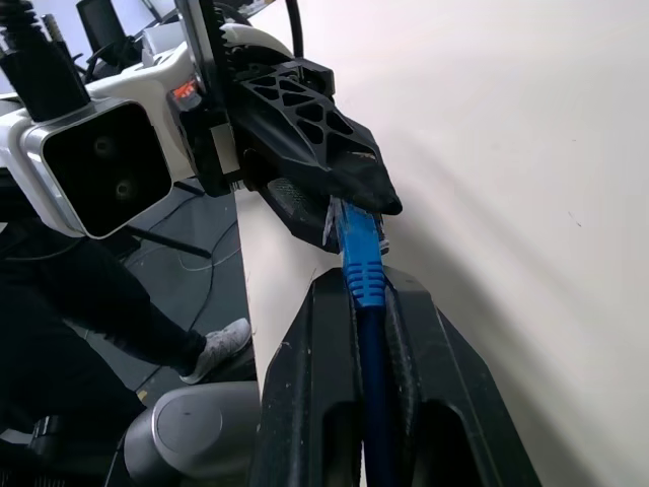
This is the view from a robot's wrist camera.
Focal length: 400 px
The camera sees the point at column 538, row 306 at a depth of 16cm.
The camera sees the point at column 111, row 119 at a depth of 14cm.
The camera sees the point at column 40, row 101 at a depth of 14cm.
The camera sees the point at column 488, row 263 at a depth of 18cm.
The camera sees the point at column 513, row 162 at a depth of 21cm.
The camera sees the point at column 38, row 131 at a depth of 13cm.
